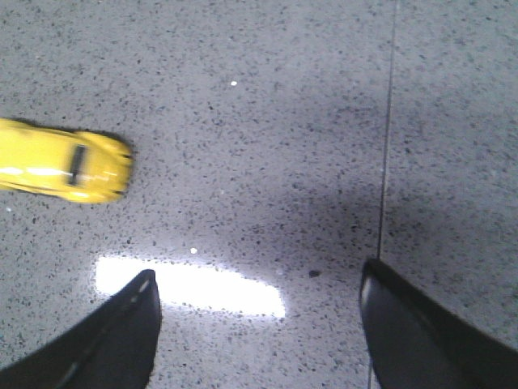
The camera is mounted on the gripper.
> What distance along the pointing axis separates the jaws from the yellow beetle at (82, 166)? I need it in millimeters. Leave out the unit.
149
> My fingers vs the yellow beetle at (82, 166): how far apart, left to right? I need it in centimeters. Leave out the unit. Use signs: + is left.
11.7
